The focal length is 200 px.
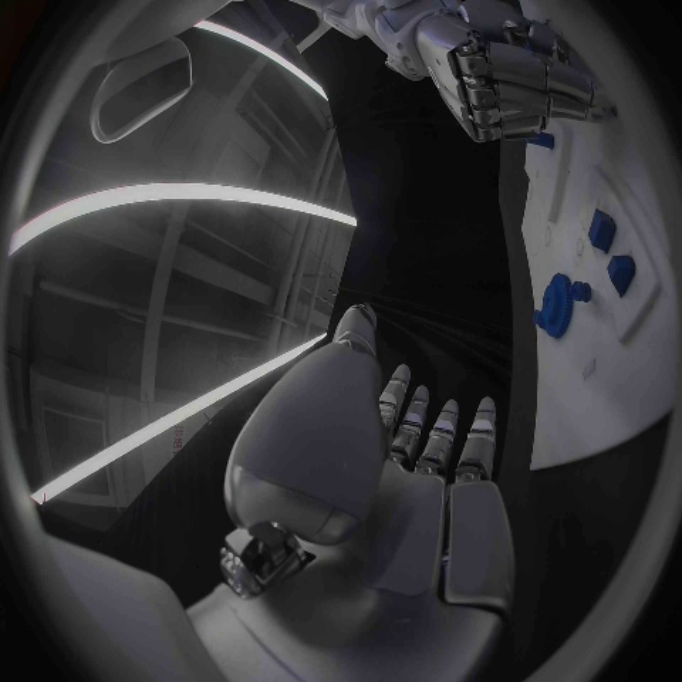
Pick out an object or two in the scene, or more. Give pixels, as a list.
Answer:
- gear [557, 300]

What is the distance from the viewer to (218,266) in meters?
1.794
